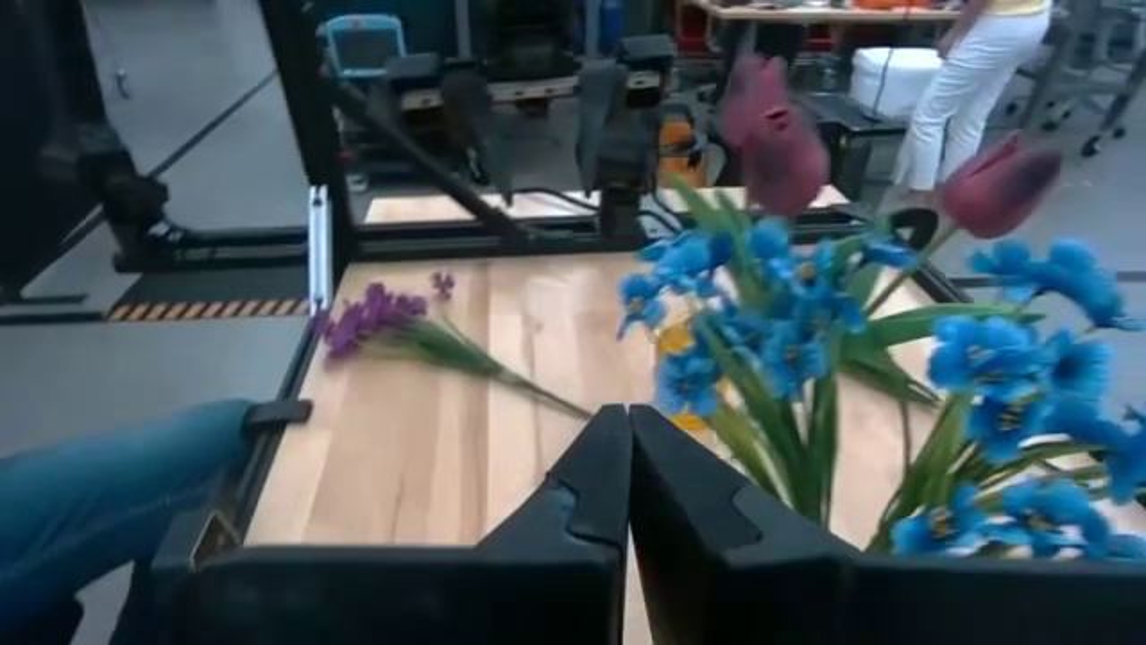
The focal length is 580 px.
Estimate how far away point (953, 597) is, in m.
0.035
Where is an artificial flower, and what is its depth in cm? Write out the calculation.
Location: (996, 189)
Opposite edges: (976, 156), (1032, 212)
Size in pixels = sqrt((1032 - 976)**2 + (212 - 156)**2) = 79 px
Actual size ~ 3.2 cm
Depth = focal length * actual size / size in pixels = 580 * 3.2 / 79 = 23.5 cm
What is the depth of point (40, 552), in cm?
64.4
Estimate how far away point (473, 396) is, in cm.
56.3
